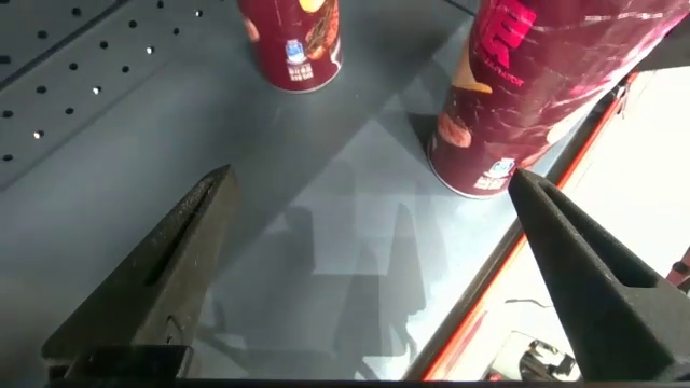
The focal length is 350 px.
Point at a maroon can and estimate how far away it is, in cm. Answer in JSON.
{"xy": [293, 26], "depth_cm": 20.6}
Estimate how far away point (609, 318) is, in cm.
7.8
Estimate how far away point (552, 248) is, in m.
0.10
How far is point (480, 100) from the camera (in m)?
0.16
